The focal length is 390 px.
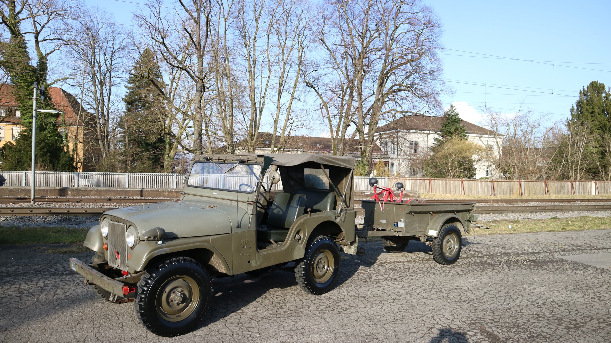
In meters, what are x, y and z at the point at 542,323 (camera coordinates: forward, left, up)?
(5.16, -3.18, -2.03)

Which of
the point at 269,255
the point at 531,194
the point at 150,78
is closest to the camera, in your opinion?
the point at 269,255

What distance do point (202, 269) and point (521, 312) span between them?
4522 mm

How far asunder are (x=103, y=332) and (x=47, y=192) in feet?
65.6

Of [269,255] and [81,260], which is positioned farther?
[81,260]

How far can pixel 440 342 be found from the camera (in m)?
4.49

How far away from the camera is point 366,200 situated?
27.1 ft

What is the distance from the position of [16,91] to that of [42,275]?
28998 mm

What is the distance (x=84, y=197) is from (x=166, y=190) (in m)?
4.34

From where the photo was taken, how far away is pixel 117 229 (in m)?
4.70

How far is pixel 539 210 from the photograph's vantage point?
20297 mm

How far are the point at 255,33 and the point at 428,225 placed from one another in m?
24.2

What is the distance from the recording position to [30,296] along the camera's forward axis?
5367 mm

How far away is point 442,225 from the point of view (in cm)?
827

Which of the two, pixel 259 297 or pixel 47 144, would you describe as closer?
pixel 259 297

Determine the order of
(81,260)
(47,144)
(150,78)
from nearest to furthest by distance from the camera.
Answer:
(81,260) → (150,78) → (47,144)

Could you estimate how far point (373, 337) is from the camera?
15.0 ft

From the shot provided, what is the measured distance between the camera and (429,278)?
7.20m

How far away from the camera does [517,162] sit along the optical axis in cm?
3641

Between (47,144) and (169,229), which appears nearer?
(169,229)

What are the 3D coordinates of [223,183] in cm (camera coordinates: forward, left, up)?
(577, 122, -18)

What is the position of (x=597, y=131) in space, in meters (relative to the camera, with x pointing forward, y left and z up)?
(43.84, -33.23, 4.50)

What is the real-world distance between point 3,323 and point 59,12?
3225cm
